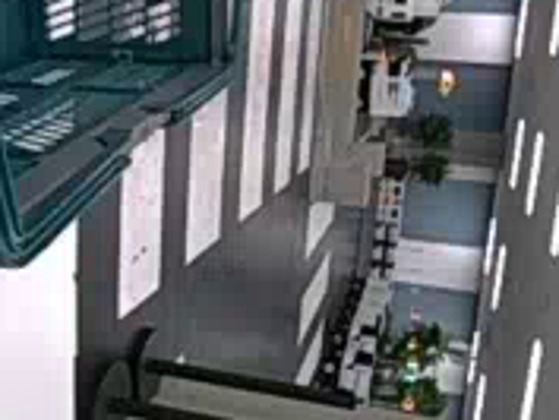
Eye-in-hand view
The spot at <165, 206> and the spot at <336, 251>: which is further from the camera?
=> spot at <336, 251>
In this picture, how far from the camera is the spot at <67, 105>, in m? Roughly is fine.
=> 0.4
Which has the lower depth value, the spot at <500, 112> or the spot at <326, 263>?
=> spot at <326, 263>
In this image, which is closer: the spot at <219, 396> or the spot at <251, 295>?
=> spot at <219, 396>
